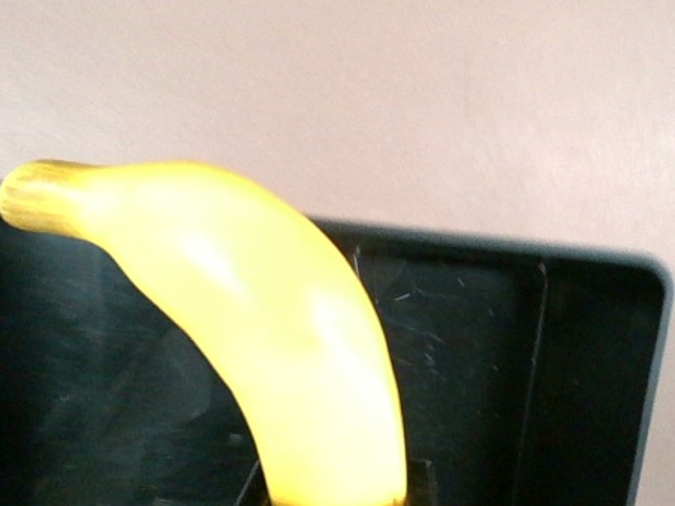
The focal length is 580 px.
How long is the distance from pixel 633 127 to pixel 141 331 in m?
0.27

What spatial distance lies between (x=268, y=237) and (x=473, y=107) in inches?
7.70

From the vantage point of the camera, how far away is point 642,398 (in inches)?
7.66

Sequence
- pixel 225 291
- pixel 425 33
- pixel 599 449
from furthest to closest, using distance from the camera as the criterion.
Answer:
pixel 425 33 > pixel 599 449 > pixel 225 291

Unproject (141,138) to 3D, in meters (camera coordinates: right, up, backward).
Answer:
(-0.095, 0.055, -0.294)

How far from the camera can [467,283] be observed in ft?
0.96

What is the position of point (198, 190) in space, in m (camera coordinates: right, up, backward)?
(-0.030, 0.013, -0.128)

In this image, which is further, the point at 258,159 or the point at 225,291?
the point at 258,159

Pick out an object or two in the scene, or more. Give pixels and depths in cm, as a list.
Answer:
- banana [288,378]: 12.3 cm

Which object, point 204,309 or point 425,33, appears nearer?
point 204,309

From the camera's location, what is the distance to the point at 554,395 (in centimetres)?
27.1

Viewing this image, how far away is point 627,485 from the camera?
0.20 metres

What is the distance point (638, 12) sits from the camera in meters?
0.29

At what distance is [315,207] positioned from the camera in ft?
0.96

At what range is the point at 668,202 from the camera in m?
0.29

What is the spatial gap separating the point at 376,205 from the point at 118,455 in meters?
0.18

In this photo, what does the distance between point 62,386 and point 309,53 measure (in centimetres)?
20.8

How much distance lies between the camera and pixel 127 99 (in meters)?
0.29
